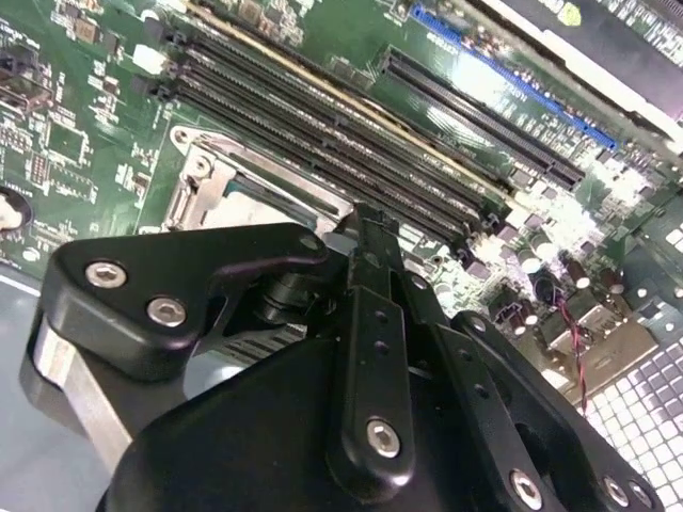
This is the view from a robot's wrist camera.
What's the depth to the spot at (121, 226)? Answer in a sentence.

From the lens, the spot at (121, 226) is about 0.206 m away.

In terms of distance from the camera, does the spot at (20, 282) exceed the spot at (336, 409)?

yes

Camera-to-spot at (442, 174) range? Answer in a sentence.

In this image, the depth of the spot at (442, 174) is roughly 0.175 m.

Pick the nearer of the spot at (541, 456) and the spot at (501, 302). Answer in a sentence.

Depth-wise, of the spot at (541, 456) and the spot at (501, 302), the nearer is the spot at (541, 456).

Determine the distance from the spot at (336, 409) to the spot at (20, 282). Answer in a sentence.

Between the spot at (336, 409) and the spot at (20, 282), the distance is 0.232 m.

Calculate the distance from the spot at (541, 456) to the spot at (442, 174). Answer in a sentence.

Measured point to point, the spot at (541, 456) and the spot at (442, 174) are 0.114 m apart.

